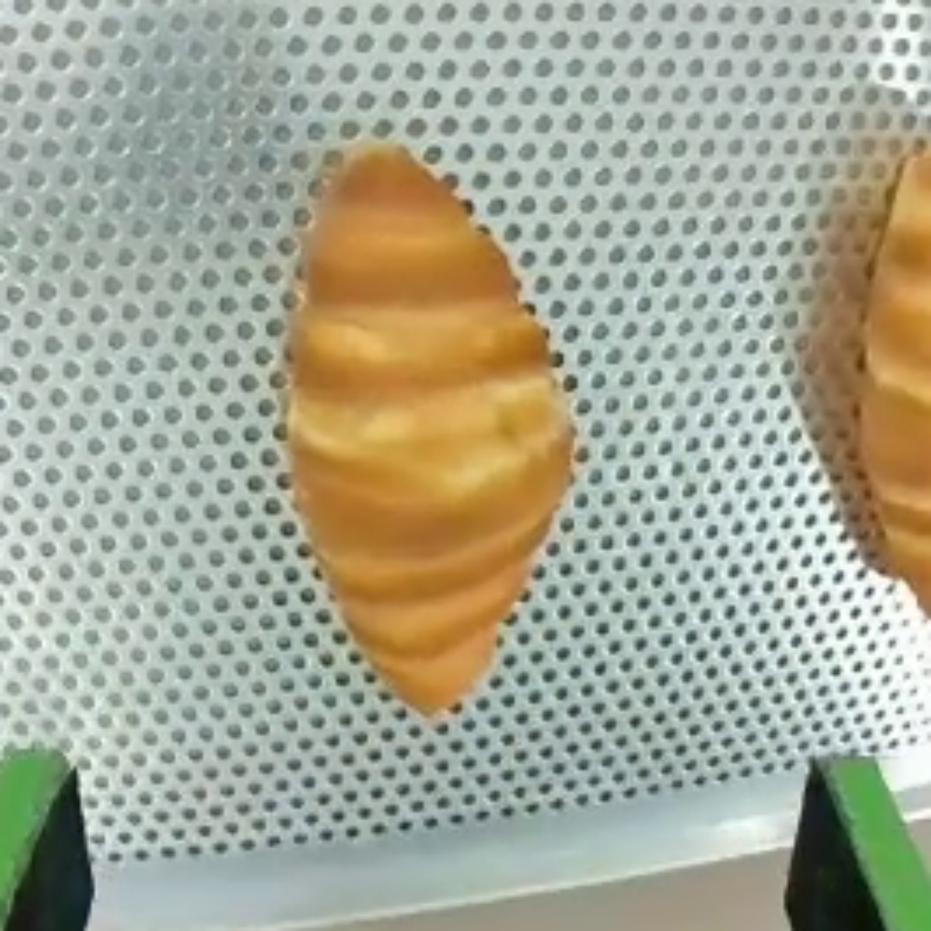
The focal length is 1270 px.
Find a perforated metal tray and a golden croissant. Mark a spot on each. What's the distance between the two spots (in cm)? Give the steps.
Perforated metal tray: pixel (64, 82), depth ≈ 28.5 cm
Golden croissant: pixel (428, 432), depth ≈ 28.4 cm
Offset in the image plane ≈ 12.0 cm
Depth offset = 28.5 − 28.4 = 0.1 cm
Distance = √(offset in the image plane² + depth offset²) = √(12.0² + 0.1²) = 12.0 cm
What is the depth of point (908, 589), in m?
0.386
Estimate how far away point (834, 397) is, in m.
0.355
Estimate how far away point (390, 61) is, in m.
0.298
